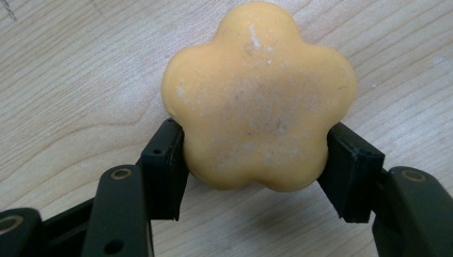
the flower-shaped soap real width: 62 mm
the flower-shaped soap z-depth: 74 mm
